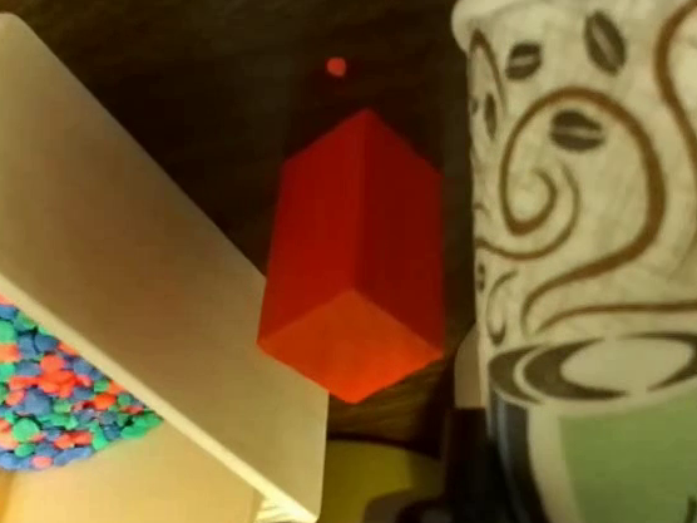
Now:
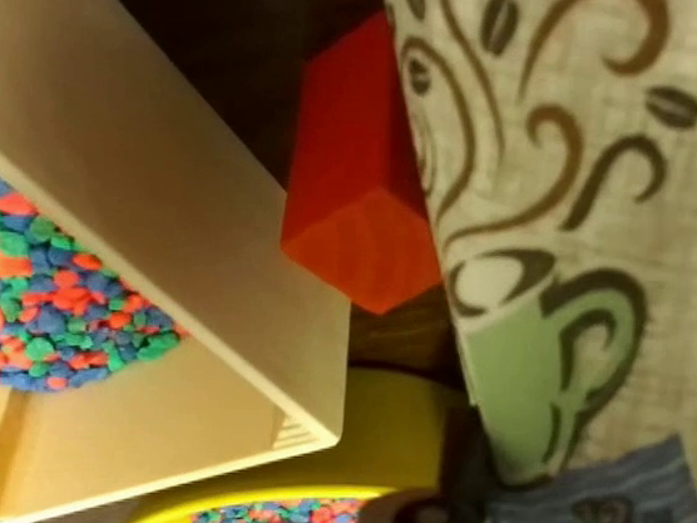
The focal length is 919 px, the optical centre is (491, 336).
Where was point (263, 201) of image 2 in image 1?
[243, 291]
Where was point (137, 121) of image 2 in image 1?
[121, 221]
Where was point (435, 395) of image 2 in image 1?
[414, 465]
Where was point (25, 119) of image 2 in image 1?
[14, 230]
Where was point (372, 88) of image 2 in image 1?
[347, 190]
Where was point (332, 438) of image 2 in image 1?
[311, 517]
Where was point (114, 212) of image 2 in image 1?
[98, 312]
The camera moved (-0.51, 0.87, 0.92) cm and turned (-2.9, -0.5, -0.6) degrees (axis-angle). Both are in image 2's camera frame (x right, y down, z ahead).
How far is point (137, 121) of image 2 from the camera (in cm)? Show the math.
Same point in image 1: (121, 221)
Lens distortion: small
Corrected for the turn = (121, 221) rotated by (2.9, 0.5, 0.6) degrees = (129, 170)
Shift in y = 170 − 121 = 49 px
Pixels from centre = 170 − 336 = -166 px
Depth = (focal length × move down − pixels from centre × move ahead) ÷ shift = (919 × 0.87 − (-166) × 0.92) ÷ 49 = (799.53 − (-152.72)) ÷ 49 = 952.25 ÷ 49 = 19.4 cm
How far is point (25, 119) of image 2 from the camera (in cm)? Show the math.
Same point in image 1: (14, 230)
Lens distortion: small
Corrected for the turn = (14, 230) rotated by (2.9, 0.5, 0.6) degrees = (22, 178)
Shift in y = 178 − 119 = 59 px
Pixels from centre = 178 − 336 = -158 px
Depth = (focal length × move down − pixels from centre × move ahead) ÷ shift = (919 × 0.87 − (-158) × 0.92) ÷ 59 = (799.53 − (-145.36)) ÷ 59 = 944.89 ÷ 59 = 16.0 cm
